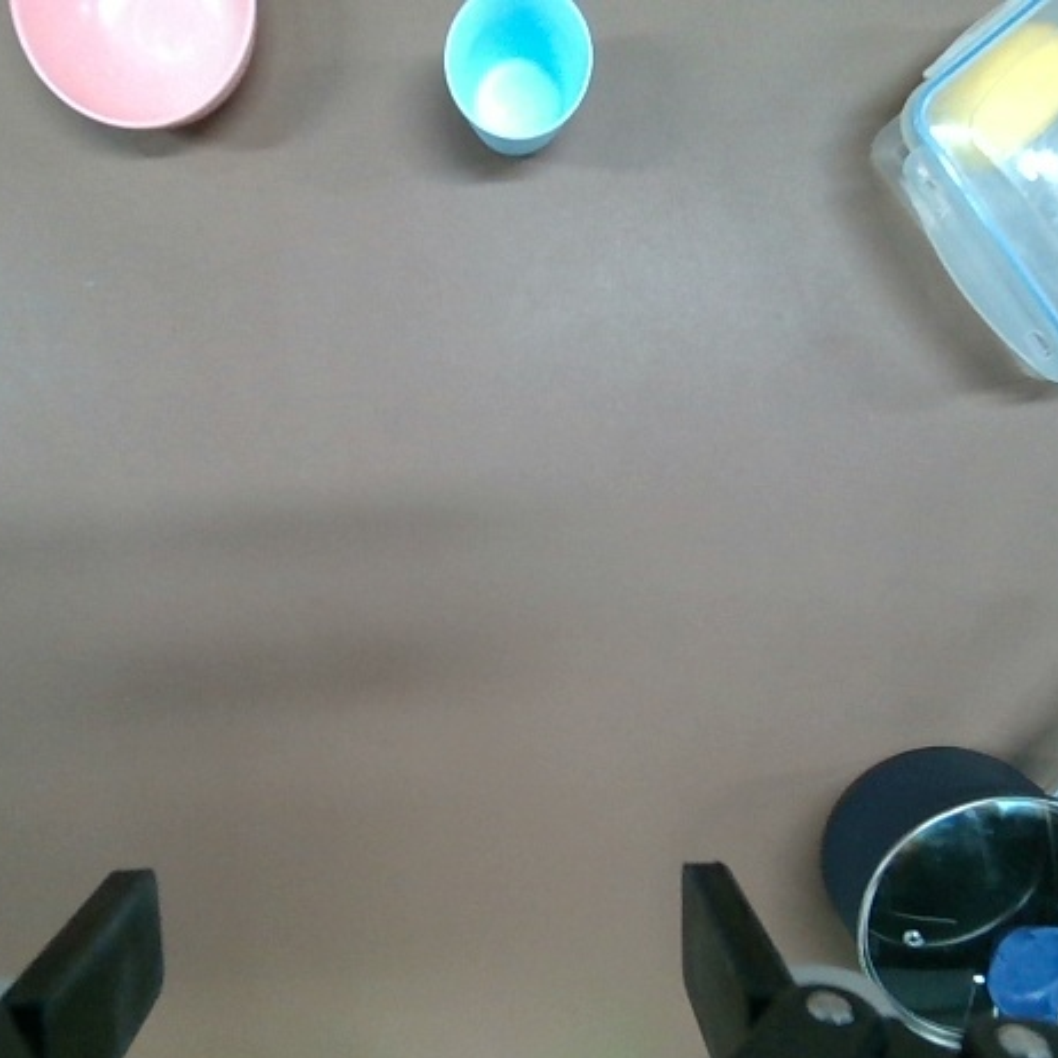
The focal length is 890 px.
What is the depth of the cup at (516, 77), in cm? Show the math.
Actual span: about 8.0 cm
Edges: (447, 77), (589, 77)
Apparent span = 589 - 447 = 142 px
Distance = focal length * actual span / apparent span = 890 * 8.0 / 142 = 50.1 cm
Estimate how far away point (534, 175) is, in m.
0.540
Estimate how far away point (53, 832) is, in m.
0.637
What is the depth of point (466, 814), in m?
0.624
